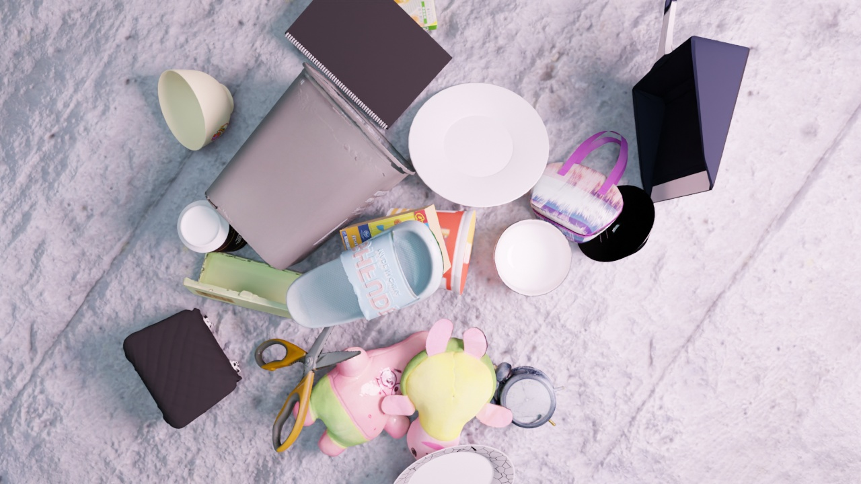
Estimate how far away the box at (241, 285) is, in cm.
93.0
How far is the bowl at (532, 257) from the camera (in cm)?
92.0
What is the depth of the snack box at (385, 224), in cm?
83.3
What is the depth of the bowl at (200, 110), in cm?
91.7
